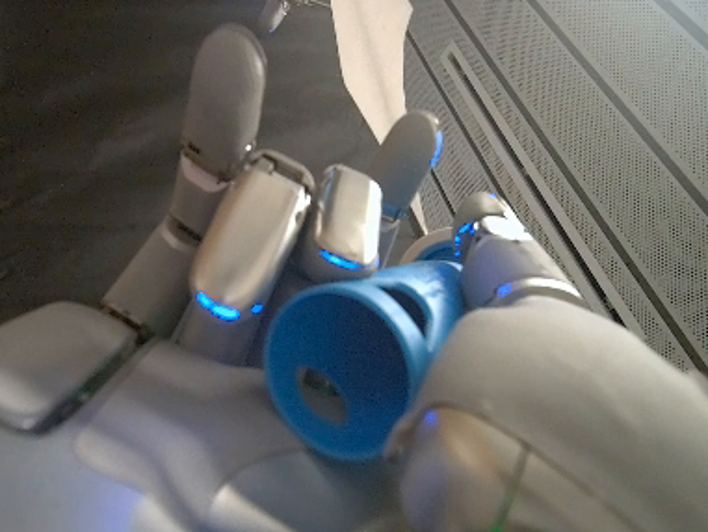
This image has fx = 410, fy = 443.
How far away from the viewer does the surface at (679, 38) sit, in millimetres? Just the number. 1090
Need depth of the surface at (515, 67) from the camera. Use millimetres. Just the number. 1263
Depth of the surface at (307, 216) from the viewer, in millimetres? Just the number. 90
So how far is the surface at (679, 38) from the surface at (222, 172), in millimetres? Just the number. 1324
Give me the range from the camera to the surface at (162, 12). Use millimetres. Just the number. 766
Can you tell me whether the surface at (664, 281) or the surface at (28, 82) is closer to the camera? surface at (28, 82)
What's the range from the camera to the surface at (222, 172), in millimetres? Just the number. 90
